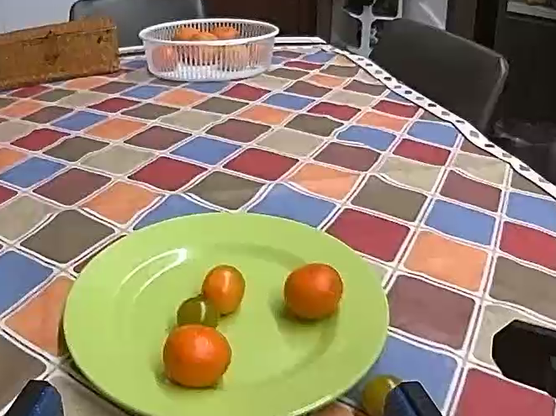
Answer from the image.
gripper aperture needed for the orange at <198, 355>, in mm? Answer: Roughly 39 mm
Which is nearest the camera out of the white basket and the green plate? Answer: The green plate
